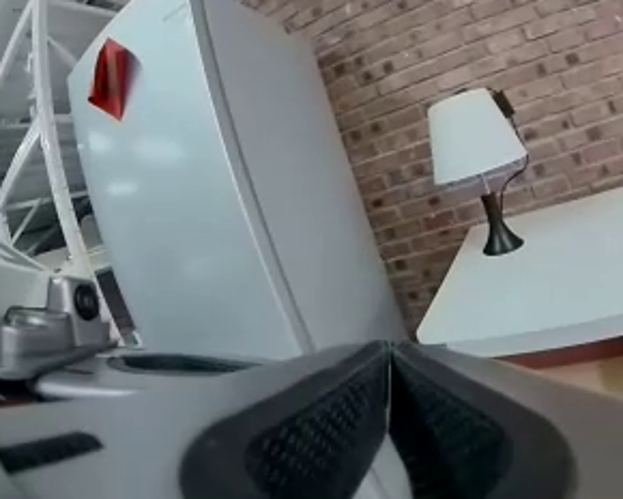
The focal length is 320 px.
**Need depth of the surface at [432, 267] from the camera.**
From the lens, the surface at [432, 267] is about 1.062m away.

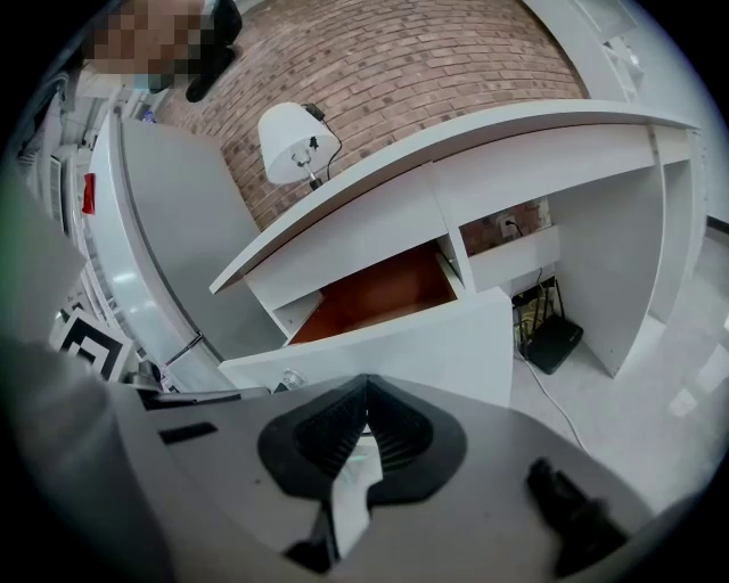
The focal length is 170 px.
**Need depth of the surface at [524, 247] from the camera.**
From the lens, the surface at [524, 247] is about 0.502m away.

